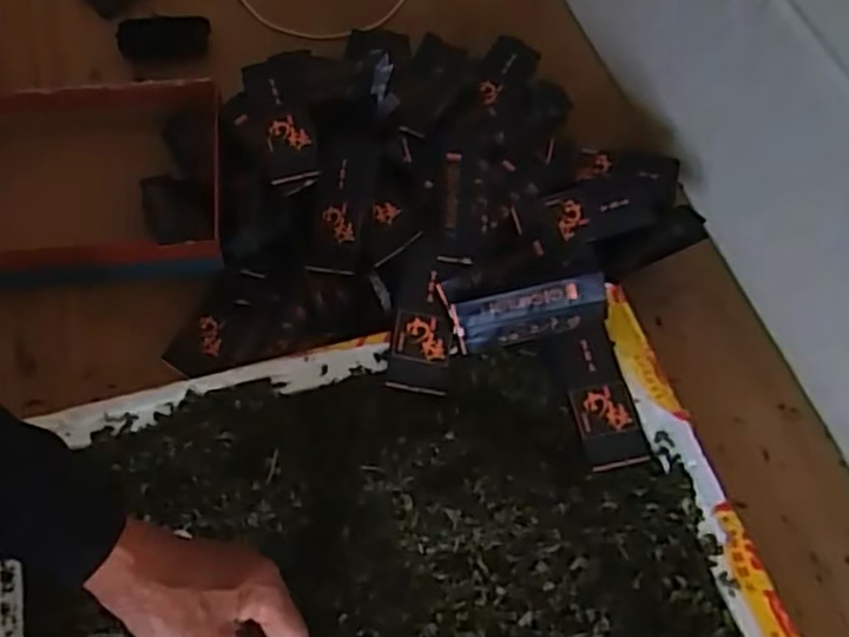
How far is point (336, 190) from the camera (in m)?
0.734
